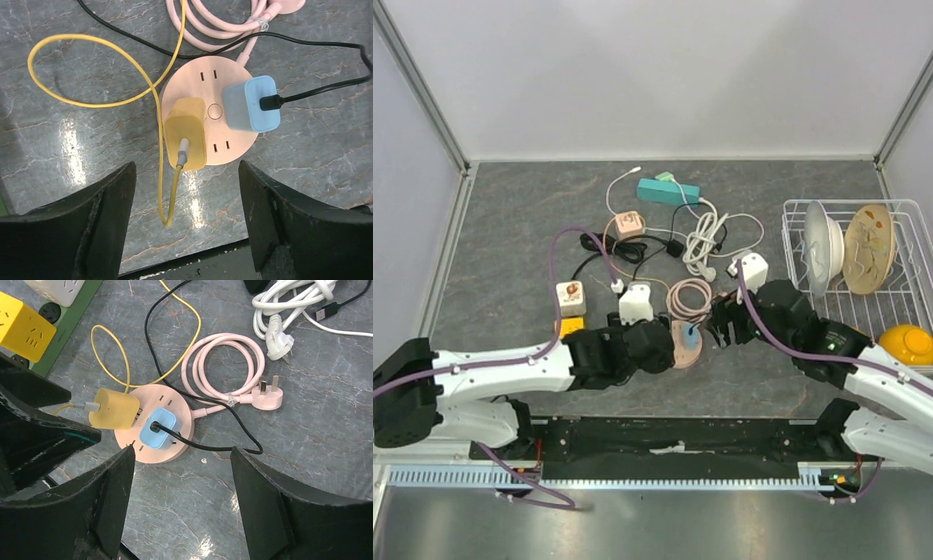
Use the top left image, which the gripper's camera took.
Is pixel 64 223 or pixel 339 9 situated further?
pixel 339 9

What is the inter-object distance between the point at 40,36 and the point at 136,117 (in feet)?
0.345

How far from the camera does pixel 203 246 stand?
25.1 centimetres

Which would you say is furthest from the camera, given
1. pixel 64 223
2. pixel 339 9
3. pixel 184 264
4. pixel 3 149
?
pixel 339 9

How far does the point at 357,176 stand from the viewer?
0.988 ft

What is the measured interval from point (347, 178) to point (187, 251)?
0.226 metres

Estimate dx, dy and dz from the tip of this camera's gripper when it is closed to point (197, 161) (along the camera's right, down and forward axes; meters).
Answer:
(0.007, -0.004, 0.011)

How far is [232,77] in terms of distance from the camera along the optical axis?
0.212m

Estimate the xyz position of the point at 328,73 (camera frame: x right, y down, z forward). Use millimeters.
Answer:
(168, -82, 274)

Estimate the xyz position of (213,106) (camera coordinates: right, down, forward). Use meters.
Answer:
(0.022, -0.031, 0.211)

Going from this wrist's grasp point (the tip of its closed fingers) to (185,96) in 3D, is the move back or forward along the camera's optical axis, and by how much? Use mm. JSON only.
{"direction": "forward", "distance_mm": 53}

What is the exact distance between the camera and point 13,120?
19.4cm

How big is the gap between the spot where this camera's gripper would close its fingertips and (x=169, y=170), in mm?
87

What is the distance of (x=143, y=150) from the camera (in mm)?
225

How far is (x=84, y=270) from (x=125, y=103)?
0.523ft

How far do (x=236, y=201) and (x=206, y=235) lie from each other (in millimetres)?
51

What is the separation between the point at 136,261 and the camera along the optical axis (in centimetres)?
23.3

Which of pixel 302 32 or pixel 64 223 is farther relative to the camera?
pixel 302 32

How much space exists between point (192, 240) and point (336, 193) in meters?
0.197

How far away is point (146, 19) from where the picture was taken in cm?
21.5

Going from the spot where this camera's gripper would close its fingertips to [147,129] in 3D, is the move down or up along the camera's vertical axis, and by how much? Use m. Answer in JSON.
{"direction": "up", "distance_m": 0.030}

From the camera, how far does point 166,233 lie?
239mm

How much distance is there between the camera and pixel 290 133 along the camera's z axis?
26.8cm

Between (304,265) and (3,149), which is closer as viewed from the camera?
(304,265)

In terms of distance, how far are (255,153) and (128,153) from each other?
0.138 meters

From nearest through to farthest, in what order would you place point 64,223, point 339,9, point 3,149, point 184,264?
point 64,223
point 3,149
point 184,264
point 339,9

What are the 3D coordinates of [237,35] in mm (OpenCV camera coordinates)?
(48, -106, 230)
